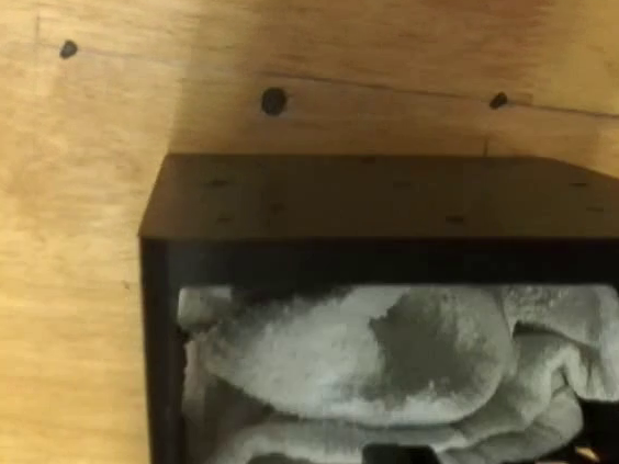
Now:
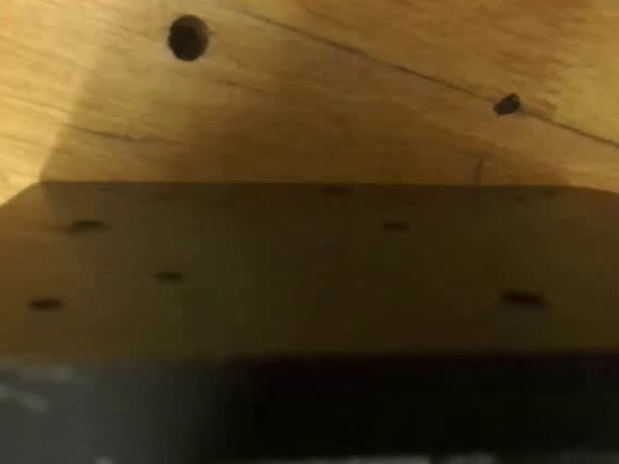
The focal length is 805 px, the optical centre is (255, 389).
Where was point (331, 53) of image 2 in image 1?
[369, 91]
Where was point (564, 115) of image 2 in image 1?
[540, 99]
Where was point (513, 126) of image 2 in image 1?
[504, 114]
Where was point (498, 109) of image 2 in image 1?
[492, 105]
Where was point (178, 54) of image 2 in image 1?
[268, 113]
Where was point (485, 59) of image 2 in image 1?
[476, 74]
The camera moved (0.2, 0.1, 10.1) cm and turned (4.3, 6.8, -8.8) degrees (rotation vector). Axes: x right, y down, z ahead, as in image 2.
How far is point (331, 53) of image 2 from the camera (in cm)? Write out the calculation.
Match in image 1: (369, 91)
Lens distortion: small
With the camera's turn undone = (369, 91) rotated by (-4.3, -6.8, 8.8) degrees = (309, 174)
Disparity in y = 174 - 53 = 121 px
Pixels from centre = 174 - 389 = -215 px
Depth = (focal length * move down - pixels from centre * move ahead) / disparity = (805 * 0.1 - (-215) * 10.1) / 121 = (80.5 - (-2171.5)) / 121 = 2252 / 121 = 18.6 cm
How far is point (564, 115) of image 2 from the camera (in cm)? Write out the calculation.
Match in image 1: (540, 99)
Lens distortion: small
With the camera's turn undone = (540, 99) rotated by (-4.3, -6.8, 8.8) degrees = (465, 211)
Disparity in x = 465 - 564 = -99 px
Pixels from centre = 465 - 255 = 210 px
Depth = (focal length * move right - pixels from centre * move ahead) / disparity = (805 * 0.2 - 210 * 10.1) / (-99) = (161 - 2121) / (-99) = -1960 / (-99) = 19.8 cm
